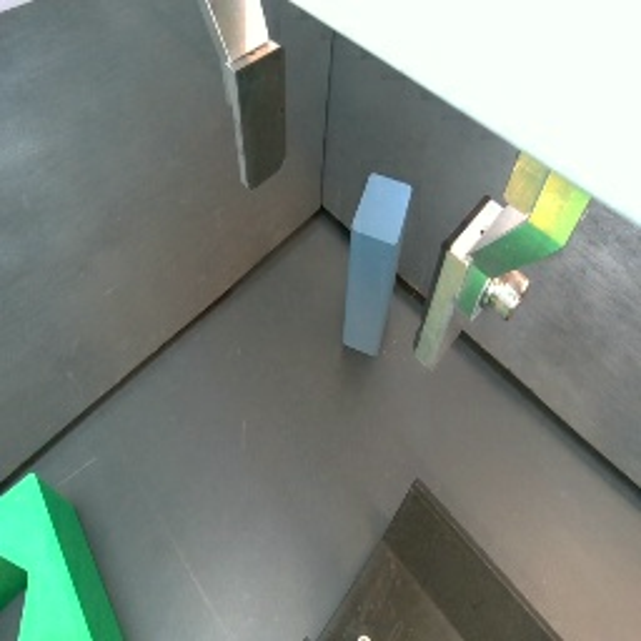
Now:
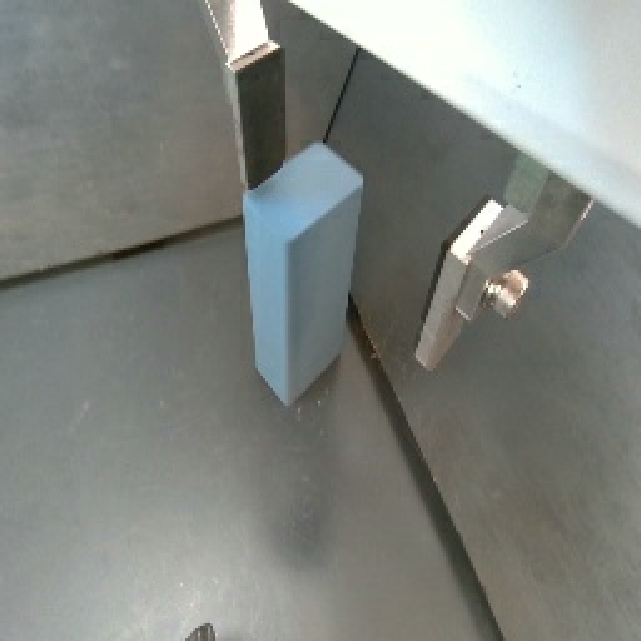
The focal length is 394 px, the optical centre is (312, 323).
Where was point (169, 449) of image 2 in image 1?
[317, 420]
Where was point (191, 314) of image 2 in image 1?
[281, 327]
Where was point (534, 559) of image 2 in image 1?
[555, 355]
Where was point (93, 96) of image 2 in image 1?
[161, 196]
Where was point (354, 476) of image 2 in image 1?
[435, 373]
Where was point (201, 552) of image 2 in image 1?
[370, 465]
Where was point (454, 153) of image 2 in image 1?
[434, 139]
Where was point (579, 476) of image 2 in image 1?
[566, 298]
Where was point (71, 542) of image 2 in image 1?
[287, 508]
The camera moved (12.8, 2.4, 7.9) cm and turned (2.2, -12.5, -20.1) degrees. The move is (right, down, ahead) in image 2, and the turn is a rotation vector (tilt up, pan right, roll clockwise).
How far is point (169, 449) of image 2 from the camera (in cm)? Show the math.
Same point in image 1: (317, 420)
Lens distortion: small, but non-square pixels can throw off triangulation
Depth by eye ≈ 22.1 cm
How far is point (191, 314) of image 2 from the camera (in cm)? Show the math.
Same point in image 1: (281, 327)
Lens distortion: small
With the camera's turn undone = (281, 327) rotated by (-2.2, 12.5, 20.1) degrees = (363, 346)
Disparity in x = 363 - 191 = 172 px
Pixels from centre = 363 - 312 = 51 px
Depth = (focal length · move right - pixels from centre · move ahead) / disparity = (394 · 12.8 - 51 · 7.9) / 172 = (5043.2 - 402.9) / 172 = 4640.3 / 172 = 27.0 cm
